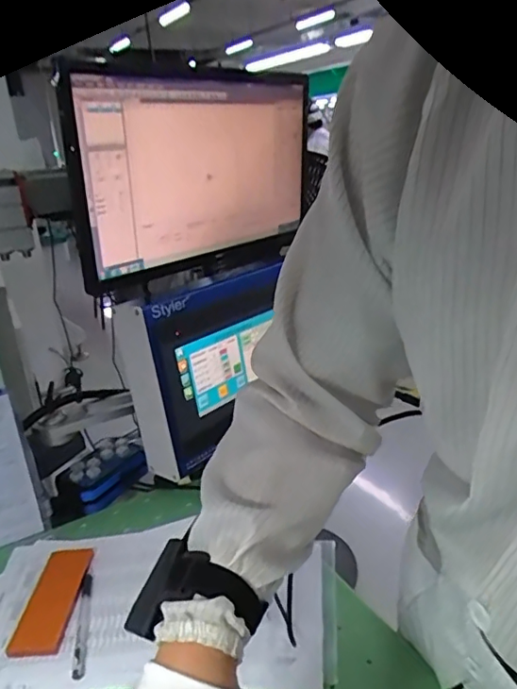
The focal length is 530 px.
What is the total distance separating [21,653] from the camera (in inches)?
22.95

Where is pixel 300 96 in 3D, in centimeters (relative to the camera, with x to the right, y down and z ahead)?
(6.9, -40.8, 87.9)

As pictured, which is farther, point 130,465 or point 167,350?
point 130,465

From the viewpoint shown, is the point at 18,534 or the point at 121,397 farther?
the point at 121,397

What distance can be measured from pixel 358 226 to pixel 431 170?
69 mm

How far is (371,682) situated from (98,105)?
0.692 metres

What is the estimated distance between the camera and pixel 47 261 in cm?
207.5

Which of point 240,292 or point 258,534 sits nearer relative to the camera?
point 258,534

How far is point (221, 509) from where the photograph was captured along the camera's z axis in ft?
1.188

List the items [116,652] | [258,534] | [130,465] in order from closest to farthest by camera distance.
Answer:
[258,534]
[116,652]
[130,465]

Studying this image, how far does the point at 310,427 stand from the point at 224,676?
17.0cm

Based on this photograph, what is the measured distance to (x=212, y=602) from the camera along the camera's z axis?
32.2cm

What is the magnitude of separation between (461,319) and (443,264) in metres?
0.029

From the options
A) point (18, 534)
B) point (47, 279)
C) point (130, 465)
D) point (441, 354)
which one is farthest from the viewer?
point (47, 279)

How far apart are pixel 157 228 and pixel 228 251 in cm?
13.6

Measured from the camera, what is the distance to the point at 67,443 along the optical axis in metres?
0.856

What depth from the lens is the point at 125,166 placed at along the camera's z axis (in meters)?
0.661

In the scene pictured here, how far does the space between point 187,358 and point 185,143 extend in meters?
0.298

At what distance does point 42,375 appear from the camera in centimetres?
164.3

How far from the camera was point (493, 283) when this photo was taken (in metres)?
0.248

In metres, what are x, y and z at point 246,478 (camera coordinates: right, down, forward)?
(-0.009, 0.098, 0.387)

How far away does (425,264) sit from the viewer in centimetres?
26.8

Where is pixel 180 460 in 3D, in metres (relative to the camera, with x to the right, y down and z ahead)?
(-0.114, 0.169, 0.780)
